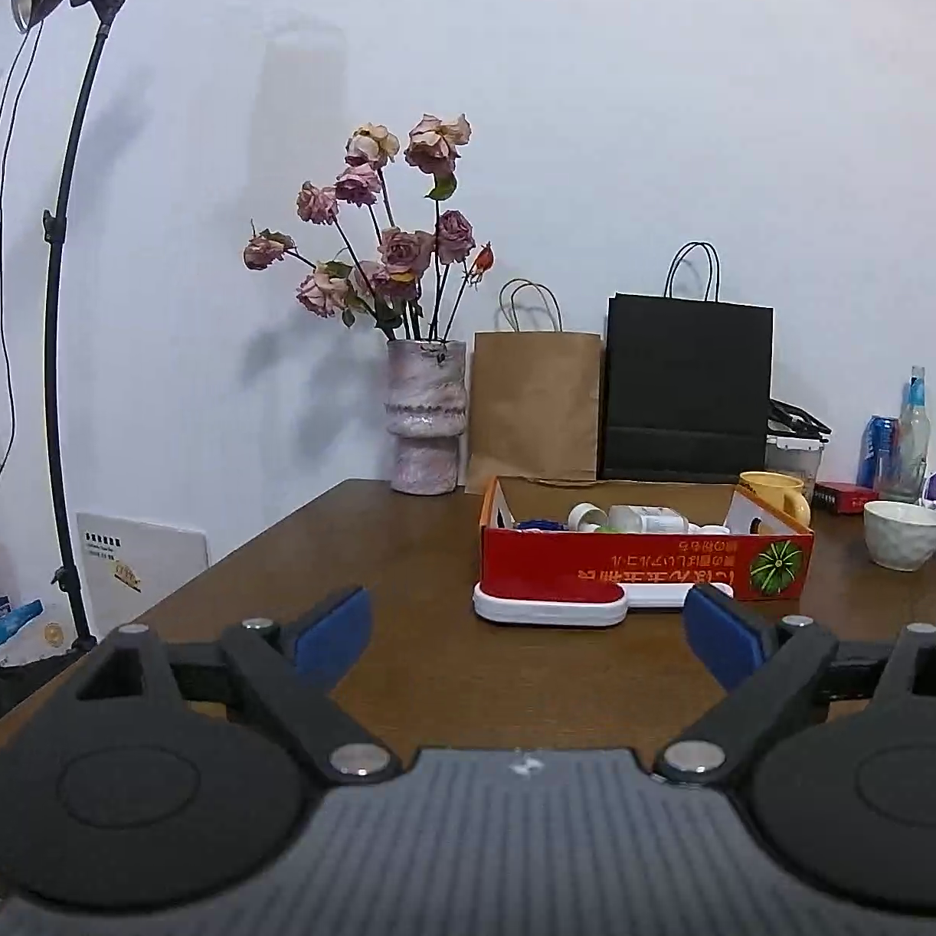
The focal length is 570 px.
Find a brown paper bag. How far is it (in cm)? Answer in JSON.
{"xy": [537, 408], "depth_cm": 90.0}
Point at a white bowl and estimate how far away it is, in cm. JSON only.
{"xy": [902, 535], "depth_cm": 57.9}
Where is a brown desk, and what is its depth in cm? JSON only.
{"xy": [410, 554], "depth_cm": 62.6}
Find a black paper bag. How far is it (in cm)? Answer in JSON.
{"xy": [688, 389], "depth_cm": 83.7}
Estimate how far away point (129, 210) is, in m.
0.946
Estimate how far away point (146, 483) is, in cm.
104.3
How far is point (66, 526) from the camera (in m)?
0.705
